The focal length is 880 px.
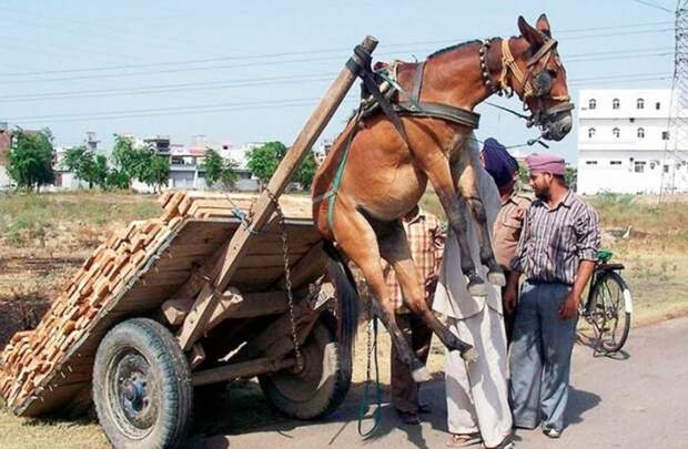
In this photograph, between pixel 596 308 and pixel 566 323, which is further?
pixel 596 308

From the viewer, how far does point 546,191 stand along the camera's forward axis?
6.43m

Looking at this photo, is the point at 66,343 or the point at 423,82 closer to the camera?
the point at 423,82

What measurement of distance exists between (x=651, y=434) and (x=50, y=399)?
14.5 feet

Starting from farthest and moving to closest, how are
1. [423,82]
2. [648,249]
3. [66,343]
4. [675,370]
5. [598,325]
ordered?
[648,249] → [598,325] → [675,370] → [66,343] → [423,82]

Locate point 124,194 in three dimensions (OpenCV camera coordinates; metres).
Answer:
(-18.24, -2.49, 73.62)

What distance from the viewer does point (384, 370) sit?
346 inches

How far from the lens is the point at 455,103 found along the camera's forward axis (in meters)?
5.07

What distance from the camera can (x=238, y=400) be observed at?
25.7 ft

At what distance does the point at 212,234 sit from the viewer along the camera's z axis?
5.73 metres

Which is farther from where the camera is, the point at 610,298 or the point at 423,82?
the point at 610,298

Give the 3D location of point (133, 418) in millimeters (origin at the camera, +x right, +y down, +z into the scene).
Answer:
(-1421, 1312, 5977)

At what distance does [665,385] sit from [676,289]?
23.6 ft

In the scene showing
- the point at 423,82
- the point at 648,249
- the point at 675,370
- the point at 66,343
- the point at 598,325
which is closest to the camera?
the point at 423,82

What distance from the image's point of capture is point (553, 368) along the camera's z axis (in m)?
6.50

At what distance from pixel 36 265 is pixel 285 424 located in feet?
47.4

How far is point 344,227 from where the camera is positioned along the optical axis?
18.1 ft

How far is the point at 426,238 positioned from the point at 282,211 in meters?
1.29

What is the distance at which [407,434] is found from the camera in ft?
21.2

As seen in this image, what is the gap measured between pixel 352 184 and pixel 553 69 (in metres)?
1.39

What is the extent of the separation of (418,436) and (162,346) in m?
2.00

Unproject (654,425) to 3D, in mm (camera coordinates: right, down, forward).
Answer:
(2285, 1480, 6516)

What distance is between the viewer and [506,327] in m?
7.05
